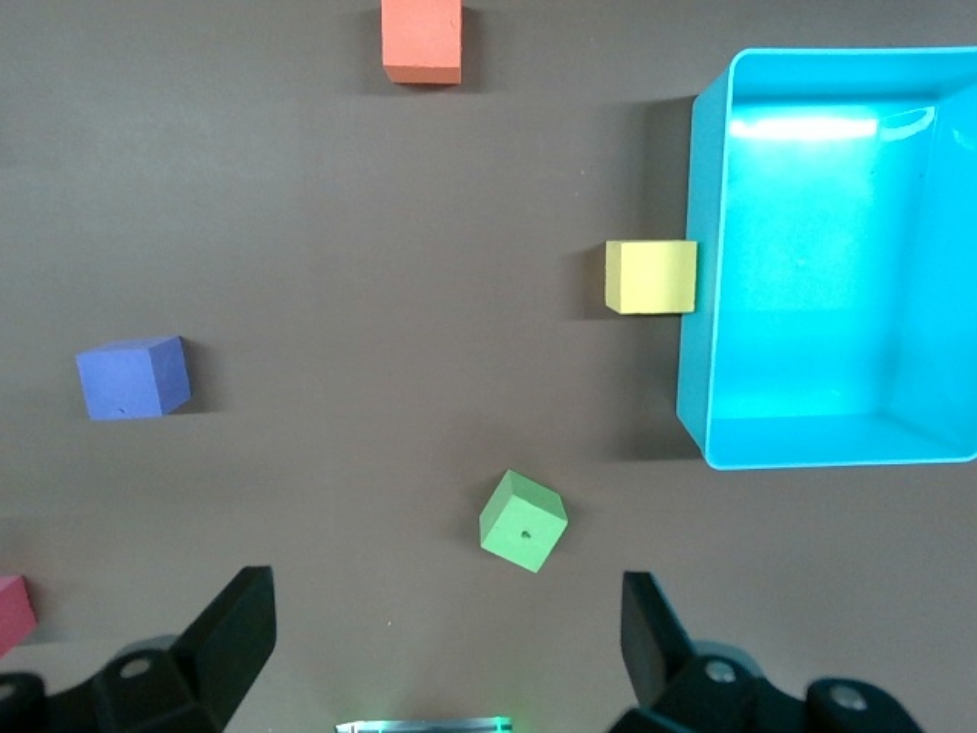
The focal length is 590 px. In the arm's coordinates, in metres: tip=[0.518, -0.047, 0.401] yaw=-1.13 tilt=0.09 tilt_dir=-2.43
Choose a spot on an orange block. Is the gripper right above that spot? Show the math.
Orange block: at (422, 29)
Where the gripper would land: (465, 344)
Gap right in the picture ≈ -0.026 m
Gap up in the picture ≈ 0.253 m
Picture right, in the arm's axes = (cos(yaw), sin(yaw)) = (cos(-1.13), sin(-1.13)) = (0.427, -0.904)
Picture up, in the arm's axes = (-sin(yaw), cos(yaw)) = (0.904, 0.427)
Move = gap right · picture right + gap up · picture up = -0.026 · (0.427, -0.904) + 0.253 · (0.904, 0.427) = (0.218, 0.132) m
Target = tip + move = (0.518, -0.047) + (0.218, 0.132) = (0.736, 0.085) m
Distance to move = √(0.218² + 0.132²) = 0.255 m
Lined up (within 0.02 m)? 0.255 ≥ 0.02, so no
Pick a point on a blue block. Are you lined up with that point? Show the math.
Blue block: at (133, 381)
Where the gripper would land: (465, 344)
Gap right in the picture ≈ -0.281 m
Gap up in the picture ≈ -0.015 m
Picture right, in the arm's axes = (cos(yaw), sin(yaw)) = (cos(-1.13), sin(-1.13)) = (0.427, -0.904)
Picture up, in the arm's axes = (-sin(yaw), cos(yaw)) = (0.904, 0.427)
Move = gap right · picture right + gap up · picture up = -0.281 · (0.427, -0.904) + (-0.015) · (0.904, 0.427) = (-0.134, 0.248) m
Target = tip + move = (0.518, -0.047) + (-0.134, 0.248) = (0.384, 0.201) m
Distance to move = √((-0.134)² + 0.248²) = 0.282 m
Lined up (within 0.02 m)? 0.282 ≥ 0.02, so no
